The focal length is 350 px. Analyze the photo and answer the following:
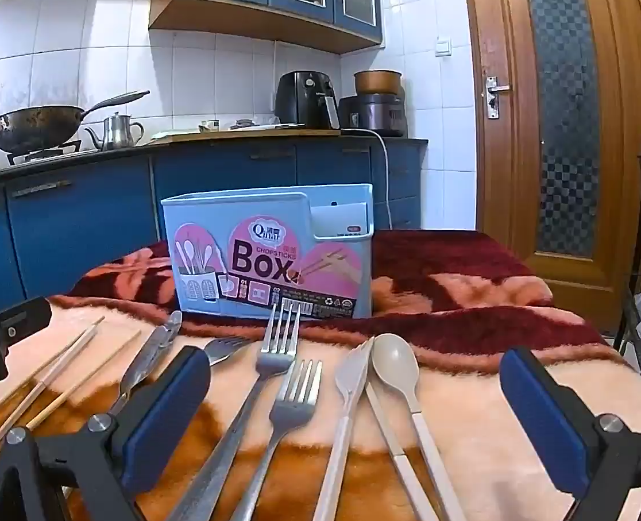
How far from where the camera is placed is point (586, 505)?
3.8 centimetres

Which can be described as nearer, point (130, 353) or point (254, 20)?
point (130, 353)

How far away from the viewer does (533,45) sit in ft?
3.32

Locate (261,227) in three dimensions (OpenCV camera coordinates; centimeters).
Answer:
(-4.8, -2.6, 28.0)

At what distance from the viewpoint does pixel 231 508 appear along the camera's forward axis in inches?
4.70

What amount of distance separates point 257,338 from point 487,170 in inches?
52.78

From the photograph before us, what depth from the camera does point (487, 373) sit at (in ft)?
0.64

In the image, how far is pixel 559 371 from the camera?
0.18 m

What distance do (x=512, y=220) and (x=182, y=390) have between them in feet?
4.83

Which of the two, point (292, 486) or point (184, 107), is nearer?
point (292, 486)

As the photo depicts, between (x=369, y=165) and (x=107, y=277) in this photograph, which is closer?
(x=107, y=277)

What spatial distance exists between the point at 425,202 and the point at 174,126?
1.21 meters

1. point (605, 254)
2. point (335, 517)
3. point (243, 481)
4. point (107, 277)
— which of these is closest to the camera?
point (335, 517)

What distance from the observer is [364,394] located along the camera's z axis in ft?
0.63

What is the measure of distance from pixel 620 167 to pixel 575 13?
654mm

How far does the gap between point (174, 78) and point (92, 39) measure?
40.3cm

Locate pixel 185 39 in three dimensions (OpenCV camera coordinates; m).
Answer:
(-0.583, -0.901, 1.175)

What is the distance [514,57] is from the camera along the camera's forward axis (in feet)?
3.54

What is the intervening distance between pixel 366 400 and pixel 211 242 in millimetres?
184

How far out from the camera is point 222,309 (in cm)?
31.1

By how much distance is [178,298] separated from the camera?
0.33 m

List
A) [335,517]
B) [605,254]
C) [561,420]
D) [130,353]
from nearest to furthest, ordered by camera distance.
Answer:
[561,420], [335,517], [130,353], [605,254]

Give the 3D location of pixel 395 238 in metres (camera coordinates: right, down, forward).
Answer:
(0.116, -0.034, 0.536)
